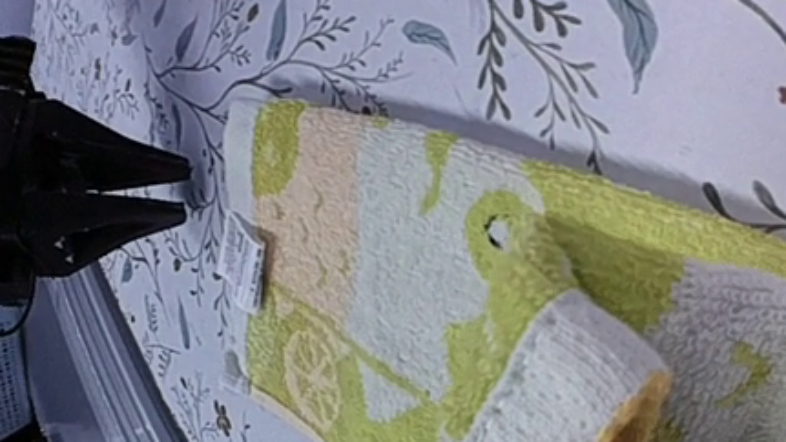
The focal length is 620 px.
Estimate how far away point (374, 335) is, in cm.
19.4
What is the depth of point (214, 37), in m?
0.263
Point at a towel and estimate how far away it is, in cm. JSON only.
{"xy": [513, 415], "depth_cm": 7.8}
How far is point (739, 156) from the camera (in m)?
0.115
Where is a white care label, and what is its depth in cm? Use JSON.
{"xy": [241, 258], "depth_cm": 23.8}
